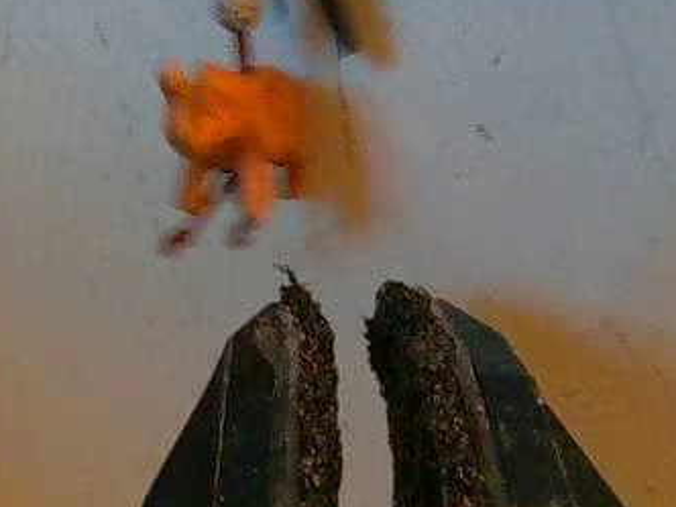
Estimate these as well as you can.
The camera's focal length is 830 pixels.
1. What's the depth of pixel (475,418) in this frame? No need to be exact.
8 cm.
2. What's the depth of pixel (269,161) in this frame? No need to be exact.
13 cm.
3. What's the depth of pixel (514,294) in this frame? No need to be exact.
12 cm.
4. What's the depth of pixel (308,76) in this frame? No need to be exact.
12 cm.
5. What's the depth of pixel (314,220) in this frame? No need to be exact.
13 cm.
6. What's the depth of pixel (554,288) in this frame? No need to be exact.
12 cm.
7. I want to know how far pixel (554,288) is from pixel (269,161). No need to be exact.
5 cm.
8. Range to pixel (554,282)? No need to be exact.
12 cm.
